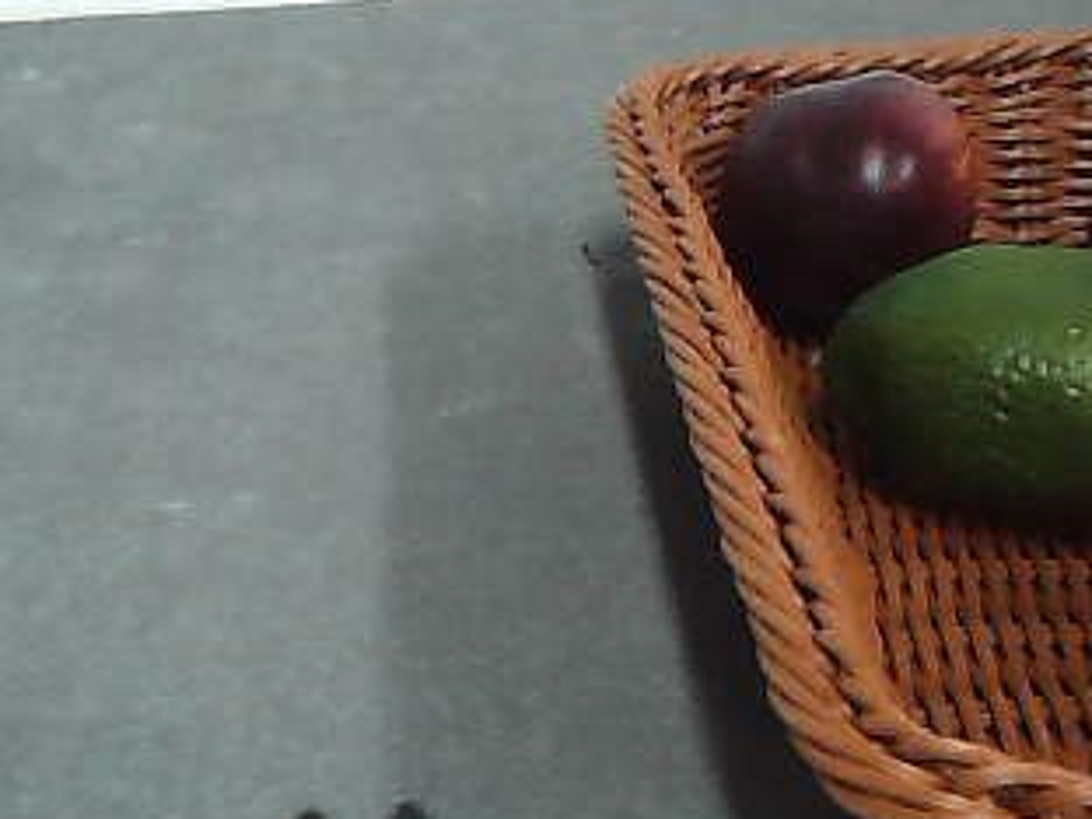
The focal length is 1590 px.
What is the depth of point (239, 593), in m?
0.344
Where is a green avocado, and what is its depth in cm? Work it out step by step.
Pixel: (1009, 383)
Edges: (1053, 246), (1053, 519)
Size in pixels = 519 - 246 = 273 px
Real size: about 5.4 cm
Distance from the camera = focal length * real size / size in pixels = 1590 * 5.4 / 273 = 31.5 cm
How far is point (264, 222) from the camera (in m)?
0.513
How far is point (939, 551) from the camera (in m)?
0.318
